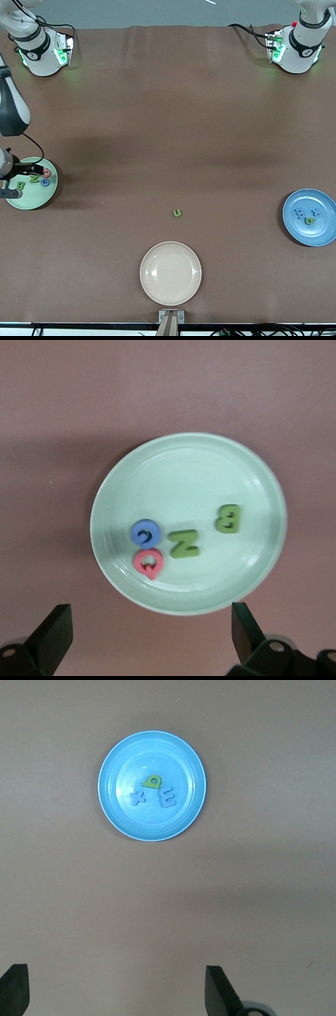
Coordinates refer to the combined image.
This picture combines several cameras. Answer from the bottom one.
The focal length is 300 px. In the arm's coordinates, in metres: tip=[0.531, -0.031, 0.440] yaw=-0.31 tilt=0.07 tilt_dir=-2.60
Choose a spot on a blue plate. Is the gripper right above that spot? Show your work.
Blue plate: pixel (118, 811)
Spot straight below the gripper: (140, 869)
Gap right in the picture: about -0.038 m
Gap up in the picture: about 0.113 m
Picture right, in the arm's axes = (cos(yaw), sin(yaw)) = (cos(-0.31), sin(-0.31)) = (0.952, -0.305)
Picture up, in the arm's axes = (-sin(yaw), cos(yaw)) = (0.305, 0.952)
Move = gap right * picture right + gap up * picture up = -0.038 * (0.952, -0.305) + 0.113 * (0.305, 0.952) = (-0.002, 0.119) m
Goal = tip + move = (0.531, -0.031) + (-0.002, 0.119) = (0.529, 0.088) m
Distance to move = sqrt((-0.002)^2 + 0.119^2) = 0.119 m
Lined up (within 0.02 m)? 0.119 >= 0.02, so no
